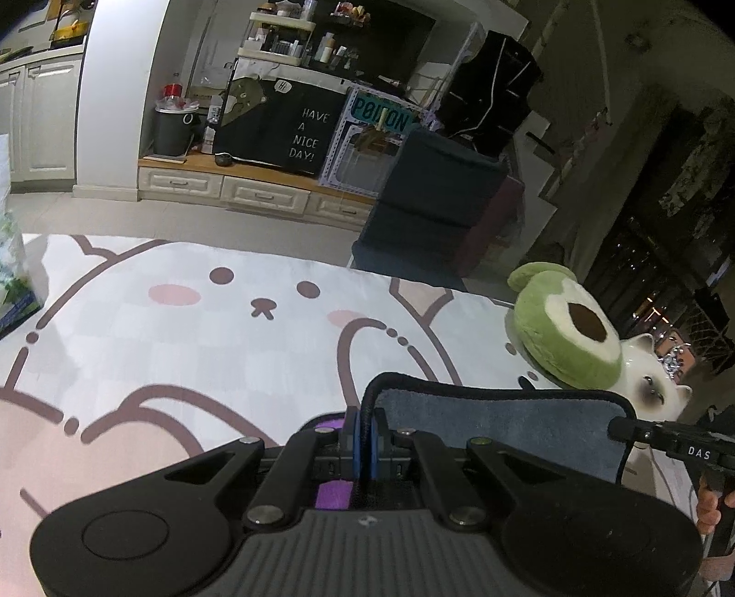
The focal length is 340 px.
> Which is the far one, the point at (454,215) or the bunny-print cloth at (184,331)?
the point at (454,215)
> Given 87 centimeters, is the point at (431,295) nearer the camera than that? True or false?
true
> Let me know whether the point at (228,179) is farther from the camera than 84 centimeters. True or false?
true
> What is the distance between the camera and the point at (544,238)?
273.6 centimeters
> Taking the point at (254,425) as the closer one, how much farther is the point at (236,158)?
134.5 centimeters
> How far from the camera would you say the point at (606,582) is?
3.3 centimeters
